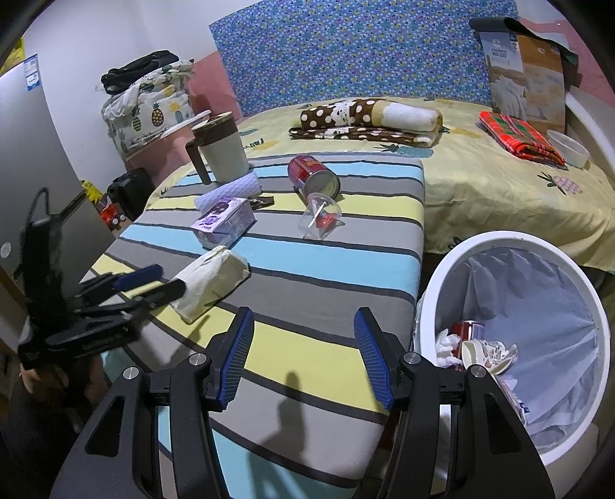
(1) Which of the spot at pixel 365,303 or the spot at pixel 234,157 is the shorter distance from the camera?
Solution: the spot at pixel 365,303
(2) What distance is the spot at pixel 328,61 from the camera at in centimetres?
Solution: 102.1 cm
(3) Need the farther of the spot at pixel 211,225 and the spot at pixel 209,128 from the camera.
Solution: the spot at pixel 209,128
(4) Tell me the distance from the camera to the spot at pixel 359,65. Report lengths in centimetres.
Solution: 98.2 cm
